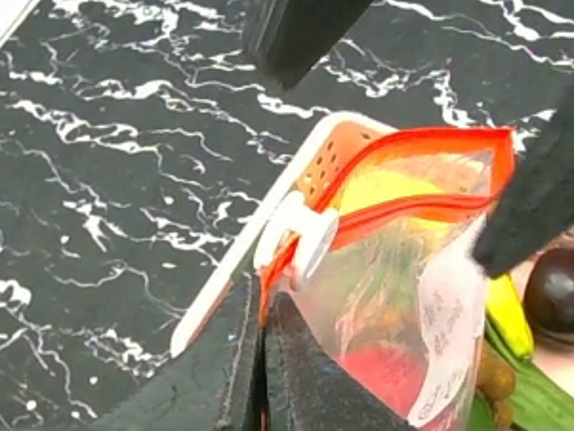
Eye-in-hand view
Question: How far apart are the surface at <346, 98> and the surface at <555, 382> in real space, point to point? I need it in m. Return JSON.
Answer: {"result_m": 0.282}

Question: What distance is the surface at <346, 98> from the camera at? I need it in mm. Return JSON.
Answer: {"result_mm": 632}

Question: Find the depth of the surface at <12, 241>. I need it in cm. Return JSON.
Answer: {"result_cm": 61.1}

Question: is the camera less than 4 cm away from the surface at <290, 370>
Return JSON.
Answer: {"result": false}

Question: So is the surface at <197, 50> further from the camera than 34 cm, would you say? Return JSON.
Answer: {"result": true}

